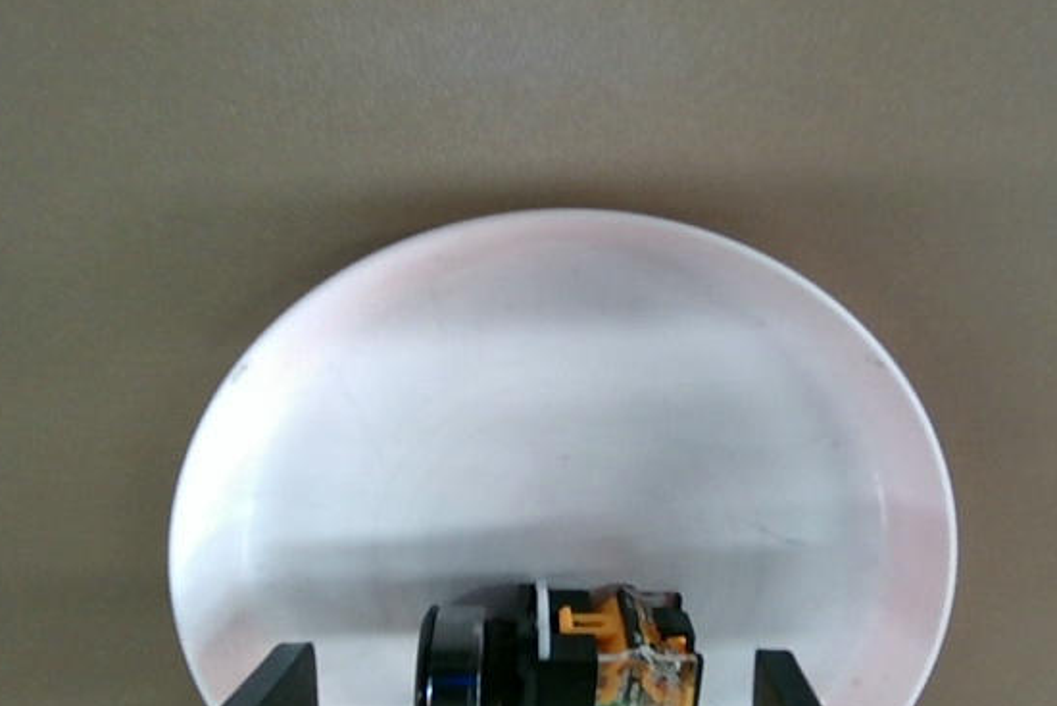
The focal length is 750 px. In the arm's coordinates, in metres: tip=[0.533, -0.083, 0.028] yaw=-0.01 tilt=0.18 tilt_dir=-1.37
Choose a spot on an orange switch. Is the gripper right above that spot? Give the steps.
Orange switch: at (558, 697)
Where the gripper would land: (542, 651)
Gap right in the image ~ 0.003 m
Gap up in the image ~ -0.011 m
Image right, in the arm's axes = (cos(yaw), sin(yaw)) = (cos(-0.01), sin(-0.01)) = (1.000, -0.010)
Image up, in the arm's axes = (-sin(yaw), cos(yaw)) = (0.010, 1.000)
Move = gap right * image right + gap up * image up = 0.003 * (1.000, -0.010) + (-0.011) * (0.010, 1.000) = (0.003, -0.011) m
Target = tip + move = (0.533, -0.083) + (0.003, -0.011) = (0.536, -0.094) m
Distance to move = sqrt(0.003**2 + (-0.011)**2) = 0.011 m
Lined up (within 0.02 m)? 0.011 < 0.02, so yes
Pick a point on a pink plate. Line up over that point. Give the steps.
Pink plate: at (550, 372)
Where the gripper would land: (542, 651)
Gap right in the image ~ 0.003 m
Gap up in the image ~ 0.059 m
Image right, in the arm's axes = (cos(yaw), sin(yaw)) = (cos(-0.01), sin(-0.01)) = (1.000, -0.010)
Image up, in the arm's axes = (-sin(yaw), cos(yaw)) = (0.010, 1.000)
Move = gap right * image right + gap up * image up = 0.003 * (1.000, -0.010) + 0.059 * (0.010, 1.000) = (0.004, 0.059) m
Target = tip + move = (0.533, -0.083) + (0.004, 0.059) = (0.537, -0.024) m
Distance to move = sqrt(0.004**2 + 0.059**2) = 0.059 m
Lined up to begin with (within 0.02 m)? 0.059 >= 0.02, so no
